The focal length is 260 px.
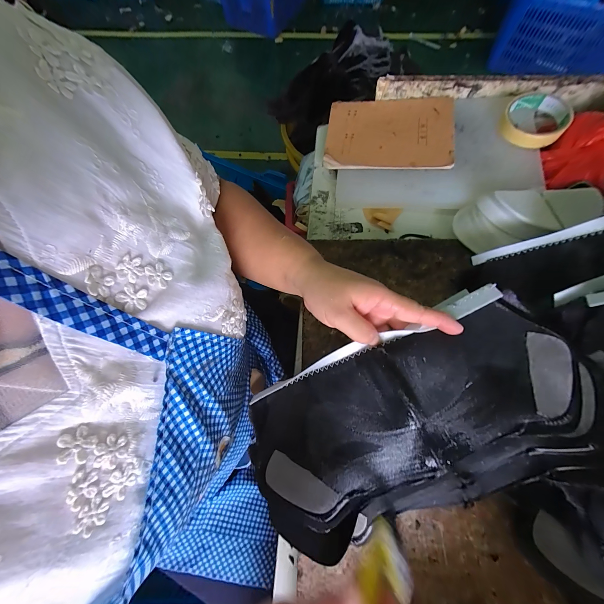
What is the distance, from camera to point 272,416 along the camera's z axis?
0.262 meters

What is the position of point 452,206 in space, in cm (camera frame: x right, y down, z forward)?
(23.9, -15.1, 41.6)

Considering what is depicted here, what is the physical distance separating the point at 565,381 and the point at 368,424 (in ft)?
0.579

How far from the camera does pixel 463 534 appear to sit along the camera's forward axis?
28.1cm

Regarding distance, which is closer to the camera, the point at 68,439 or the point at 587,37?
the point at 68,439

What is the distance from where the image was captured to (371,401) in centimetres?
24.0

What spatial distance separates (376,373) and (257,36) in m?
2.726

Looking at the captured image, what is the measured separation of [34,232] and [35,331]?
2.04 inches

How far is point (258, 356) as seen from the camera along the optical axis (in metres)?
0.407

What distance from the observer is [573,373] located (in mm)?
234

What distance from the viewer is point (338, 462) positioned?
0.241 meters

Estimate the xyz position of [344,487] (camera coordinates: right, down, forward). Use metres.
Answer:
(0.039, 0.171, 0.240)

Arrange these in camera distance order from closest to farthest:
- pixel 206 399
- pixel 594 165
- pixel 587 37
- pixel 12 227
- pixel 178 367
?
pixel 12 227 → pixel 178 367 → pixel 206 399 → pixel 594 165 → pixel 587 37

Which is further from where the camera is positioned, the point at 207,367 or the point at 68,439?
the point at 207,367

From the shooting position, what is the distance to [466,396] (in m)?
0.227

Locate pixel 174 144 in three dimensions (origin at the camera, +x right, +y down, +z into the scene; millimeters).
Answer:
(-98, -121, 201)

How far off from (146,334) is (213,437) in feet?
0.371

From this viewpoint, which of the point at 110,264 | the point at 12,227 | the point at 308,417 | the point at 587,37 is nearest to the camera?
the point at 12,227

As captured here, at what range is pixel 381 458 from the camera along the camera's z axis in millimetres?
232

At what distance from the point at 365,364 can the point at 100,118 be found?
0.272 metres

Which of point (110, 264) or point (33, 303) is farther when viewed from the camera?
point (110, 264)

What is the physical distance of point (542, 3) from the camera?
1.387m

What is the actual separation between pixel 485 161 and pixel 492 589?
537 mm
